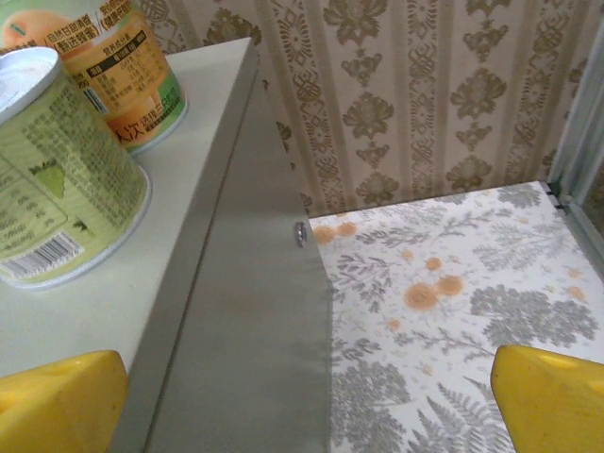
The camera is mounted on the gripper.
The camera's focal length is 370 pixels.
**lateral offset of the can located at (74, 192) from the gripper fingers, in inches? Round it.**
Roughly 3 inches left for the can located at (74, 192).

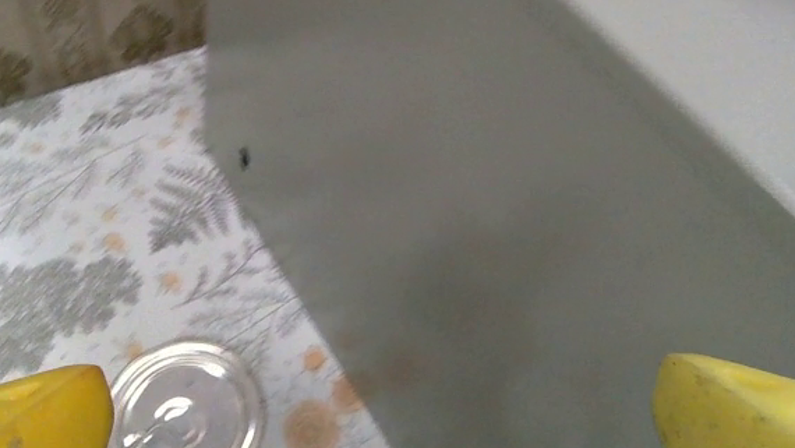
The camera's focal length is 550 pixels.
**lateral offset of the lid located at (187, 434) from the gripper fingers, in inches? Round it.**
Roughly 4 inches left for the lid located at (187, 434).

